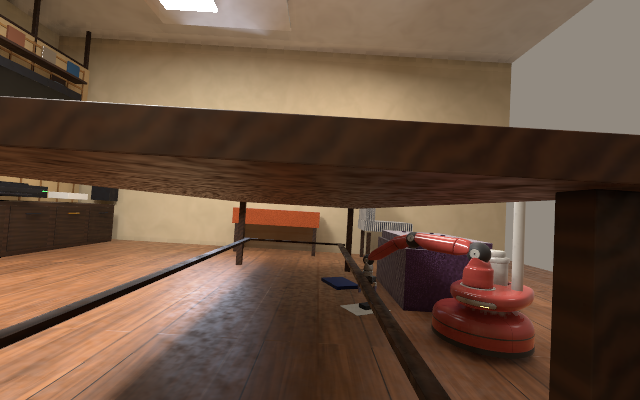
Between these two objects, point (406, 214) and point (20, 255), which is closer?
point (20, 255)

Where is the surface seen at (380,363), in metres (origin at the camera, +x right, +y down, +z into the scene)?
(0.262, 0.709, 1.279)

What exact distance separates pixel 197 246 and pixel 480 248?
3.950 meters

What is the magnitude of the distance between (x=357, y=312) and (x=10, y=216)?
11.575ft

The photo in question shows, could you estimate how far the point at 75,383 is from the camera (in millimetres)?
1017

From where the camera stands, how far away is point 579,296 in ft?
1.156

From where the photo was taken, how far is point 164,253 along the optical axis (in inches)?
143.67

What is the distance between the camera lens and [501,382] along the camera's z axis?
3.891 feet

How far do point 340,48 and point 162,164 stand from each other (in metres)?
4.887

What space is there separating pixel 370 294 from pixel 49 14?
5876 mm

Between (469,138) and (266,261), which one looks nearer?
(469,138)

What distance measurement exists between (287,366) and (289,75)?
4446 millimetres

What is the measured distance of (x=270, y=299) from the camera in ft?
6.815

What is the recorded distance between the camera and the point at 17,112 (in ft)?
0.953

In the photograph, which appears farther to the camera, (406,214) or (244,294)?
(406,214)

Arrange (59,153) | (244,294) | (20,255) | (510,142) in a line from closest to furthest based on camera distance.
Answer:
(510,142) → (59,153) → (244,294) → (20,255)

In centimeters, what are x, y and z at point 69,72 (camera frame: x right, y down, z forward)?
(-339.9, -173.0, 400.1)

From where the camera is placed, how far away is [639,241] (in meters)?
0.337

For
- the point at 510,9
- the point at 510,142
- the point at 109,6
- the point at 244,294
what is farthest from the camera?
the point at 109,6

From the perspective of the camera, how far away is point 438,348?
4.790ft

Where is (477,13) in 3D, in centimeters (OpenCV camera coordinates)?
(195.2, -231.1, 365.4)

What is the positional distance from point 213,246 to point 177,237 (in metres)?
0.639

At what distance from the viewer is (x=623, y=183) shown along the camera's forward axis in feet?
0.952
